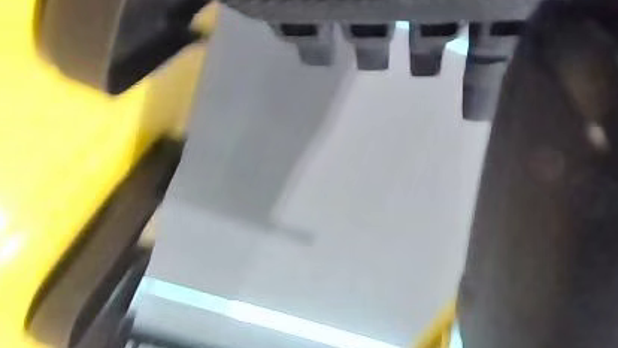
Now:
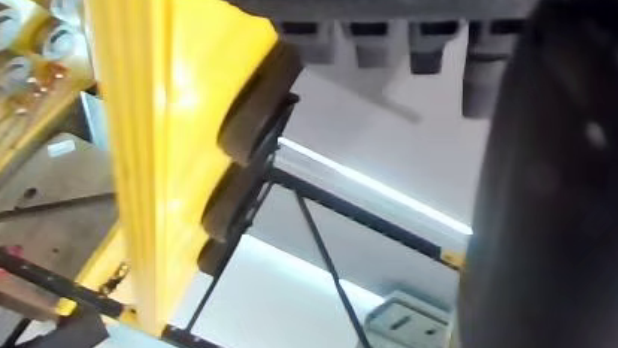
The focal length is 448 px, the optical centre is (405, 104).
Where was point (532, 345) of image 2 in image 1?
on the gripper
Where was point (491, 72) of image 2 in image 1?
on the gripper
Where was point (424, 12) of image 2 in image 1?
on the gripper
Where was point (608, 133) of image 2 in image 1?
on the gripper
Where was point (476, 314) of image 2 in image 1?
on the gripper
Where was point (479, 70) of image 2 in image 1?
on the gripper
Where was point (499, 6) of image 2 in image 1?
on the gripper
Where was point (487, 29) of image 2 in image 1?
on the gripper
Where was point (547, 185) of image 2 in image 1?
on the gripper
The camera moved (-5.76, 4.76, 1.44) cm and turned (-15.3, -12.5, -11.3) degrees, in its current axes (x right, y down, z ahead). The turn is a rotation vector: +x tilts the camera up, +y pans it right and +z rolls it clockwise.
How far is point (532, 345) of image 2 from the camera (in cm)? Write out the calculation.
In image 1: it moves with the camera, so can't triangulate
Estimated depth ≈ 5.6 cm
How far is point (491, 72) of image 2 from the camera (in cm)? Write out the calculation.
In image 1: it moves with the camera, so can't triangulate
Estimated depth ≈ 11.7 cm
